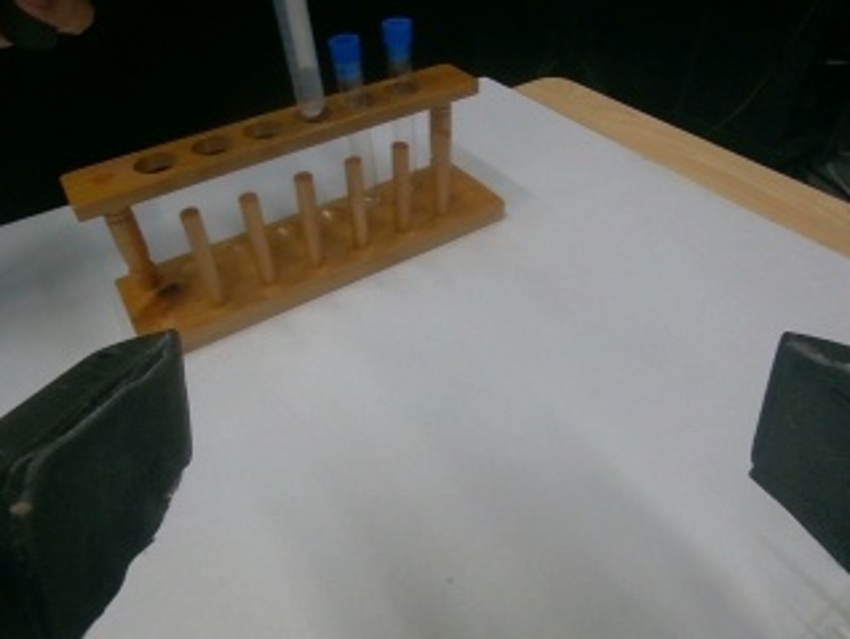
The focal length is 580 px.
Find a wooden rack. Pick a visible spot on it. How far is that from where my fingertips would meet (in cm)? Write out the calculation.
Where the fingertips would meet: pixel (456, 354), depth ≈ 11.2 cm
Wooden rack: pixel (247, 274), depth ≈ 34.1 cm
Ahead = object depth - fingertip depth = 34.1 - 11.2 = 22.9 cm
Right of the fingertips ≈ -10.5 cm
Down from the fingertips ≈ -3.4 cm
Total distance = sqrt(ahead^2 + right^2 + down^2) = sqrt(22.9^2 + (-10.5)^2 + (-3.4)^2) = 25.4 cm
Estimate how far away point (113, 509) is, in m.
0.070
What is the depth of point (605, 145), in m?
0.465
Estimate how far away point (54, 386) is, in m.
0.073
